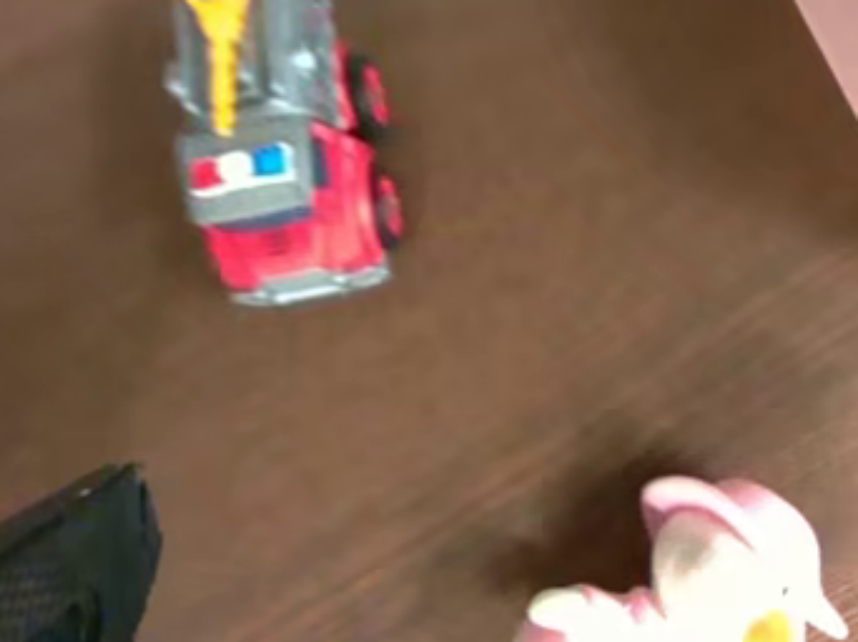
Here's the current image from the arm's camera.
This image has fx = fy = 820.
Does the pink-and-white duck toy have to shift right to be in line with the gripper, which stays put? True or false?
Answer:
false
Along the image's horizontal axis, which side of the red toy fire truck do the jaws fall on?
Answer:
right
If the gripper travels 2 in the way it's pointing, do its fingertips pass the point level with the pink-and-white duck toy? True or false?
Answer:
false
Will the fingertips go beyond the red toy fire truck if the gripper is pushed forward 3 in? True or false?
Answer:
false
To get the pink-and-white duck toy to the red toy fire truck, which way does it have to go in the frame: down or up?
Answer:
up
